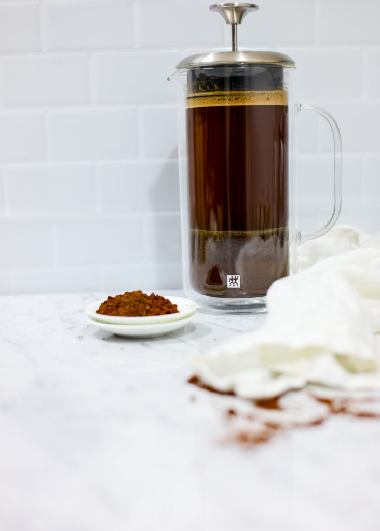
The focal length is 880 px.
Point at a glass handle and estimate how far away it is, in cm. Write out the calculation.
Pixel: (335, 173)
Opposite edges: (325, 233), (328, 113)
Span in pixels = sqrt((328 - 325)^2 + (233 - 113)^2) = 120 px
Physical span: about 9.9 cm
Depth = focal length * physical span / span in pixels = 880 * 9.9 / 120 = 72.6 cm
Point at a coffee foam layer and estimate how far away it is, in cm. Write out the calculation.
Pixel: (236, 98)
Opposite edges: (186, 101), (286, 96)
Span in pixels = sqrt((286 - 186)^2 + (101 - 96)^2) = 100 px
Physical span: about 7.6 cm
Depth = focal length * physical span / span in pixels = 880 * 7.6 / 100 = 66.9 cm
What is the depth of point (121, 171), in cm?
79.9
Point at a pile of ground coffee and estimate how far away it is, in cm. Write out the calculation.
Pixel: (136, 305)
Opposite edges: (99, 307), (176, 305)
Span in pixels = sqrt((176 - 99)^2 + (307 - 305)^2) = 77 px
Physical span: about 5.6 cm
Depth = focal length * physical span / span in pixels = 880 * 5.6 / 77 = 64.0 cm
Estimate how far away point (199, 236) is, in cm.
70.2
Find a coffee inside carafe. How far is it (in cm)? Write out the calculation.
Pixel: (238, 179)
Opposite edges: (236, 66), (238, 296)
Span in pixels = sqrt((238 - 236)^2 + (296 - 66)^2) = 230 px
Physical span: about 17.8 cm
Depth = focal length * physical span / span in pixels = 880 * 17.8 / 230 = 68.1 cm
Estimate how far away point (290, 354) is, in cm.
54.2
